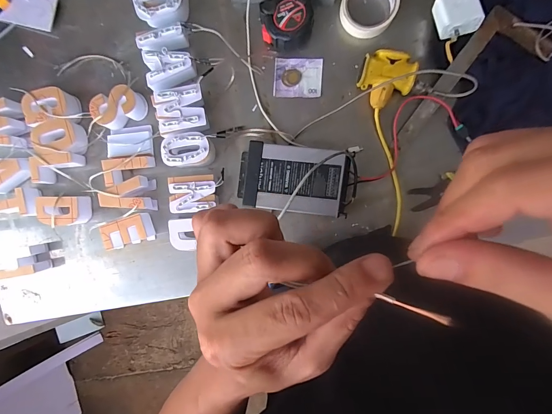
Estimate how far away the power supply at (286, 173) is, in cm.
54.8
